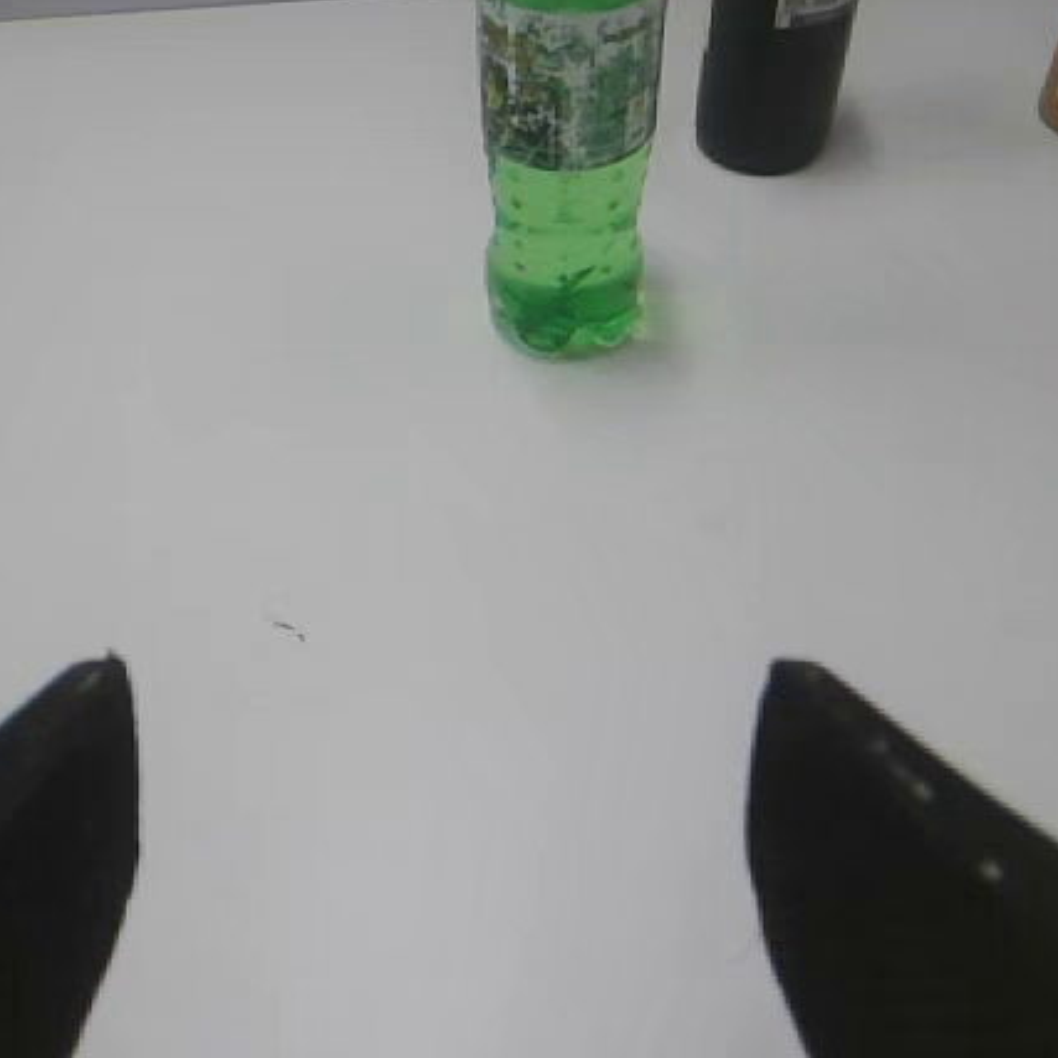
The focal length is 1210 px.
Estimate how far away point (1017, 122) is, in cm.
57.1
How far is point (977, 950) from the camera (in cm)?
7.7
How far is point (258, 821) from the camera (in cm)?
36.3
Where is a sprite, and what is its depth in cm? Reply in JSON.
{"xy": [568, 105], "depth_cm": 38.6}
